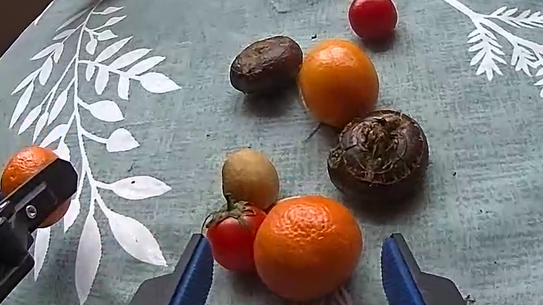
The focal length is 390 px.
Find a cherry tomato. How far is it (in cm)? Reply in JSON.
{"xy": [374, 13], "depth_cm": 21.5}
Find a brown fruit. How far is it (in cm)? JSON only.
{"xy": [264, 67], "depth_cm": 20.2}
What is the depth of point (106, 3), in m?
0.384
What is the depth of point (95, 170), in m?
0.221
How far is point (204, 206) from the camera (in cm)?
18.4
